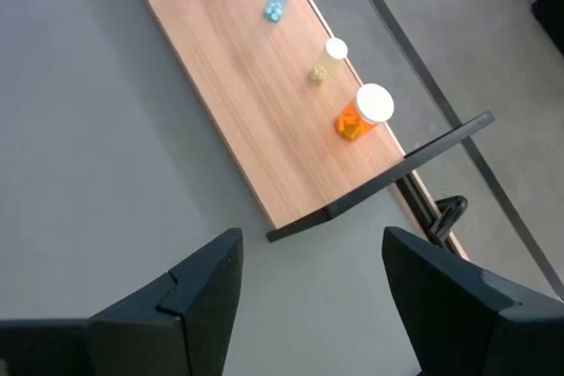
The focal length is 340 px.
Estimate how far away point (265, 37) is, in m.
0.425
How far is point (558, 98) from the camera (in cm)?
187.6
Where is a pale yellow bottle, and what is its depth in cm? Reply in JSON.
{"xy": [334, 53], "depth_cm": 37.4}
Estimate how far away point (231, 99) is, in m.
0.391
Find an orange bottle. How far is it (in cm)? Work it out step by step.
Pixel: (367, 112)
Edge pixels: (346, 139), (385, 89)
Size in the image = sqrt((385 - 346)^2 + (139 - 89)^2) = 63 px
Real size ≈ 7.2 cm
Depth = focal length * real size / size in the image = 340 * 7.2 / 63 = 38.9 cm
